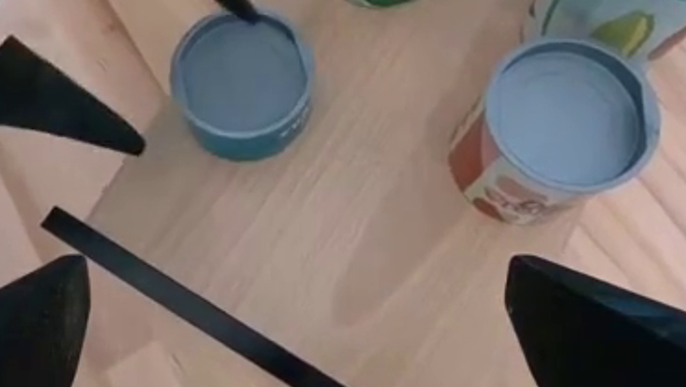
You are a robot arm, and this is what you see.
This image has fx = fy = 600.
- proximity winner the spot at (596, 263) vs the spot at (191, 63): The spot at (191, 63)
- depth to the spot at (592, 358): 9.4 cm
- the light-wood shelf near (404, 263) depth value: 27.8 cm
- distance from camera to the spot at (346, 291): 27.2 cm
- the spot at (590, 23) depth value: 26.3 cm
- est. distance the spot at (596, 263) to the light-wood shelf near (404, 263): 21.8 cm
